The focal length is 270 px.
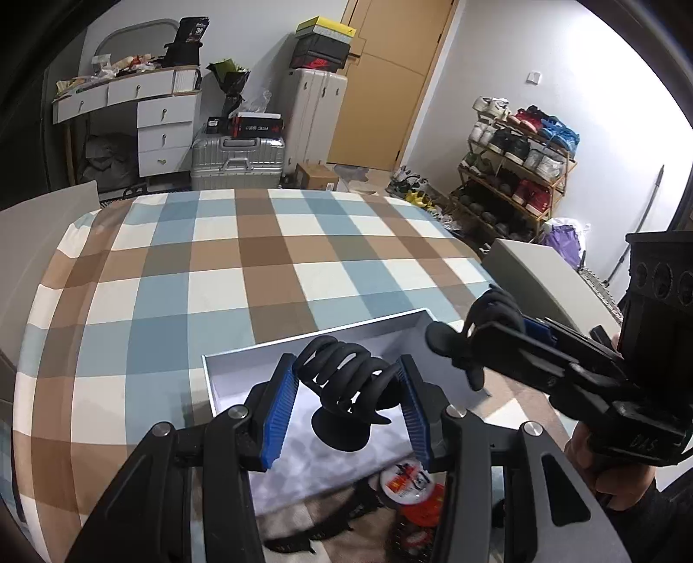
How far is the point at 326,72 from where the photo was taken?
1073mm

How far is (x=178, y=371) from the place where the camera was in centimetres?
18.6

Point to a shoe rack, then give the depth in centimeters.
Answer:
(519,160), 106.2 centimeters

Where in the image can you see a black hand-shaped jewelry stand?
[341,390]

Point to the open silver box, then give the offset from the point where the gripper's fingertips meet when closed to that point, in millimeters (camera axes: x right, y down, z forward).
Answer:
(233, 381), offset (-82, 27, 44)

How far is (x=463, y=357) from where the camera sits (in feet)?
0.385

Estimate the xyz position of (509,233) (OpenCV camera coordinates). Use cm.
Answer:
(92.2, -35.8, 128.7)

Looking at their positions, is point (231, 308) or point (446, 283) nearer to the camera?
point (231, 308)

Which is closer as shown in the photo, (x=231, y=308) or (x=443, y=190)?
(x=231, y=308)

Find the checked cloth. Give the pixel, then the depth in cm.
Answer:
(259, 269), 30.0 cm

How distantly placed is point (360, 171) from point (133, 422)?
2.249 m

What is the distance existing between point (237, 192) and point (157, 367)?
13.70 inches

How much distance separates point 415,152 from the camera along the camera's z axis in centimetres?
212.8

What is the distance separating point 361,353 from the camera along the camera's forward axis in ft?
0.359

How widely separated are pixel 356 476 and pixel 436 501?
66mm

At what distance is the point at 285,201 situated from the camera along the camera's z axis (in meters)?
0.439

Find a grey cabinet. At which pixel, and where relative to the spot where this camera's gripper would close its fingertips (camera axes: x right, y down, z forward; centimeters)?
[532,269], offset (35.4, -8.6, 28.6)

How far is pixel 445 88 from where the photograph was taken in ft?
5.345

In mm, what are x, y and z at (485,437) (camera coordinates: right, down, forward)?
(40, 41, 62)

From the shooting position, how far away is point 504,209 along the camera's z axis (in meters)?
1.337

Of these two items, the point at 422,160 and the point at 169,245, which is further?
the point at 422,160

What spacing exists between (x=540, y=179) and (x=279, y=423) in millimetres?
1512
